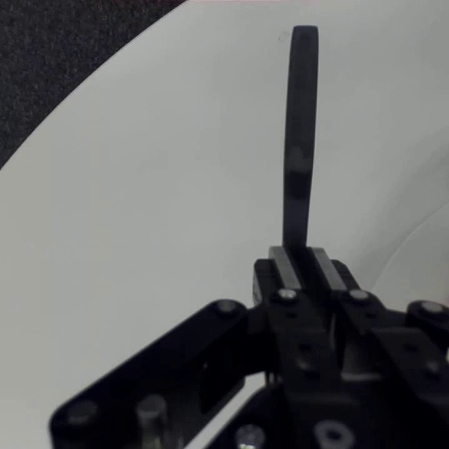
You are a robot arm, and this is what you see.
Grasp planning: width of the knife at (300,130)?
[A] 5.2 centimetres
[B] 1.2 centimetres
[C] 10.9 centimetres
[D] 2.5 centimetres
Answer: B
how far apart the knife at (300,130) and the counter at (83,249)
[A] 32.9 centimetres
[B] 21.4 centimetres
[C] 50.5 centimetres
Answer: B
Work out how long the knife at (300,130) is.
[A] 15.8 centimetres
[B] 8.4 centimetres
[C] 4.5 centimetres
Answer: B
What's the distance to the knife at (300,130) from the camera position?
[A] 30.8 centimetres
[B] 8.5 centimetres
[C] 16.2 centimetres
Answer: C
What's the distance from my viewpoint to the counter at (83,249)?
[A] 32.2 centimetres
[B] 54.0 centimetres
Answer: A
